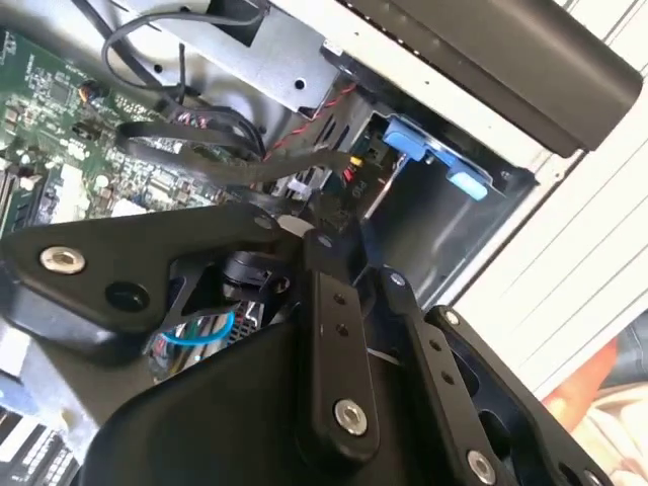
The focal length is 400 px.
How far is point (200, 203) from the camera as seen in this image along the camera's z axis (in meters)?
0.307

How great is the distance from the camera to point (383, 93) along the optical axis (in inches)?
5.98

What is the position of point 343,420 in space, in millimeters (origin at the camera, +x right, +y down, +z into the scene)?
(3, 28, 63)

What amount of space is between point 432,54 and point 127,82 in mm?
230

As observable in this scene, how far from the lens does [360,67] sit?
15.0 centimetres

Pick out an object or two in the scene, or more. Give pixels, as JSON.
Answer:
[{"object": "bracket", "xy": [430, 152]}]

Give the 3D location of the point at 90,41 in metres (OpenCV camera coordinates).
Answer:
(-0.157, -0.136, 0.267)

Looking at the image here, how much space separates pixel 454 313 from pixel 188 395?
0.268ft

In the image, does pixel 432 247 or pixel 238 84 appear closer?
pixel 432 247

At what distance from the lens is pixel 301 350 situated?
8.1cm

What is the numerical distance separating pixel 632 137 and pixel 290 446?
37.2 centimetres

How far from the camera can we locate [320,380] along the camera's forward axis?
68 millimetres

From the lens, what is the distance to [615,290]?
1.251ft

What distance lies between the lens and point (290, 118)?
0.958 ft

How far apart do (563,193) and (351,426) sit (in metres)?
0.343

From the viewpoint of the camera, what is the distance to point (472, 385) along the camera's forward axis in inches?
4.04

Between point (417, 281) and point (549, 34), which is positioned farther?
point (417, 281)

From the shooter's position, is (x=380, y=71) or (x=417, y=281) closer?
(x=380, y=71)
